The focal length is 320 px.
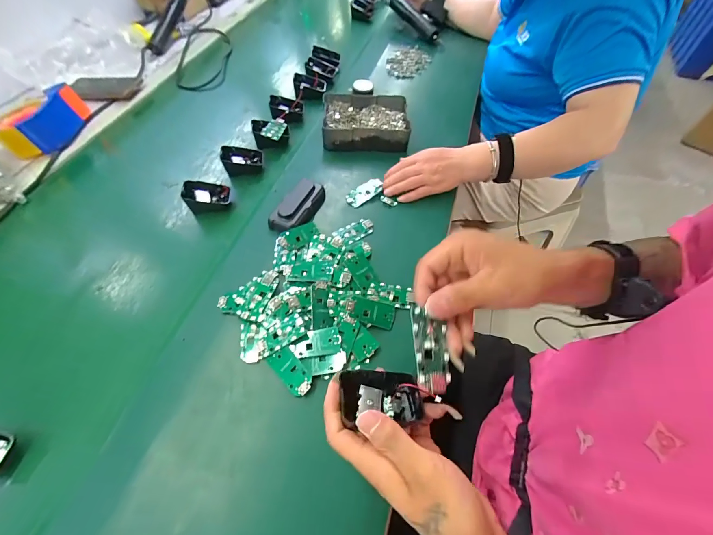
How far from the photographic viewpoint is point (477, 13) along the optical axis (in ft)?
2.938

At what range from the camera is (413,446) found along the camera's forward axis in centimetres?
22.1

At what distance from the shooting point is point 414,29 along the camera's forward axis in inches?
34.81

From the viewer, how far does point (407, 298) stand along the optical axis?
0.428 meters

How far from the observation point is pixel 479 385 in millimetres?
522

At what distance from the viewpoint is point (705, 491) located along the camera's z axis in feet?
0.564

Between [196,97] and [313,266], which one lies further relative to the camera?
[196,97]

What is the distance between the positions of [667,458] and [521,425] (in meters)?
0.237

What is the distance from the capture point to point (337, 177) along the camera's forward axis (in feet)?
1.862

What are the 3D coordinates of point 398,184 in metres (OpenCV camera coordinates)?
(0.068, -0.136, 0.528)

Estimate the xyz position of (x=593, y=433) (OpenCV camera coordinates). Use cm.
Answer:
(20.2, 14.2, 27.2)

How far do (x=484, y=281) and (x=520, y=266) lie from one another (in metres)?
0.031

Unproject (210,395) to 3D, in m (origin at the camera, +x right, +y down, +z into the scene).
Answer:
(-0.163, 0.144, 0.358)

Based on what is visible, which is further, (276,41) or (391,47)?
(276,41)

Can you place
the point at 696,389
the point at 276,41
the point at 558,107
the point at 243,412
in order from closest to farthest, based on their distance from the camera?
the point at 696,389, the point at 243,412, the point at 558,107, the point at 276,41

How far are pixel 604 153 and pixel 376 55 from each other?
757mm

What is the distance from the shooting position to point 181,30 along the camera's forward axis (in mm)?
874

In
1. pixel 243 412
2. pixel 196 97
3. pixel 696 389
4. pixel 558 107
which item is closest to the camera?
pixel 696 389

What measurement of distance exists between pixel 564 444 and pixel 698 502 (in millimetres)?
142

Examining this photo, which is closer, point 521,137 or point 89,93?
point 521,137

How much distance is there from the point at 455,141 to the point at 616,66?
0.430 m

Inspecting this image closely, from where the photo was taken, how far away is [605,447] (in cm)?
25.4

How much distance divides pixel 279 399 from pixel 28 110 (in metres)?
0.759
